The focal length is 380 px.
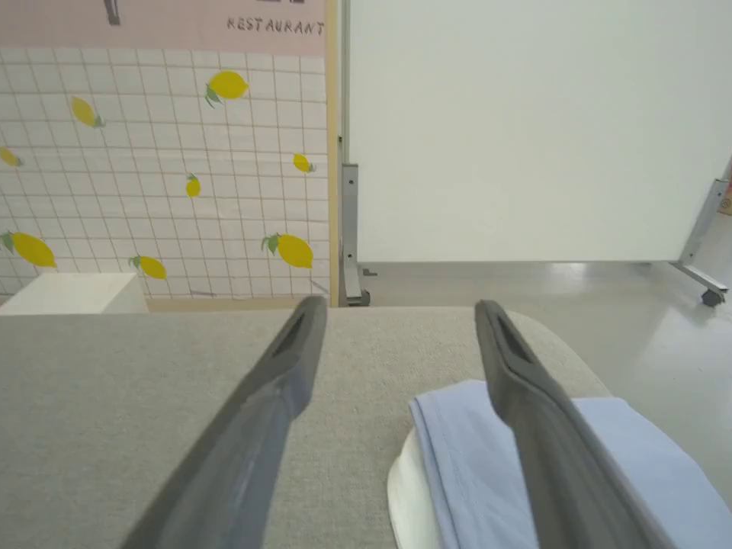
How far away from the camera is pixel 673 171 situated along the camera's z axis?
102.7cm

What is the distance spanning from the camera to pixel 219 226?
0.871 m

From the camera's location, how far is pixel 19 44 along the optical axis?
67.9cm

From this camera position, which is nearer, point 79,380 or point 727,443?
point 79,380

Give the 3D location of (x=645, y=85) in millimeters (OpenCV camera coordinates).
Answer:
(719, -488, 911)

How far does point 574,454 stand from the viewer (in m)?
0.062

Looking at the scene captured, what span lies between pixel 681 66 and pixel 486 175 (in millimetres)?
557

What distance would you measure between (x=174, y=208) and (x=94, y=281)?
263 mm

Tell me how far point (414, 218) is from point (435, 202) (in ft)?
0.238

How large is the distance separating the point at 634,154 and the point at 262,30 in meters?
0.994

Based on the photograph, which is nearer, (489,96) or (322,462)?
(322,462)

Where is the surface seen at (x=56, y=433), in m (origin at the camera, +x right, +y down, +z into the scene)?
(-0.224, 0.115, 0.279)

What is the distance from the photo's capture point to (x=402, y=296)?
113.3 centimetres

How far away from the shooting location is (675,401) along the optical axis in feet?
2.587

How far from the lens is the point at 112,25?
0.676m

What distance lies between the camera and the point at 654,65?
34.95 inches

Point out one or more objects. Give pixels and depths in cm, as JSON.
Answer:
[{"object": "white panel", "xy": [547, 137], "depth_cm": 96.9}]
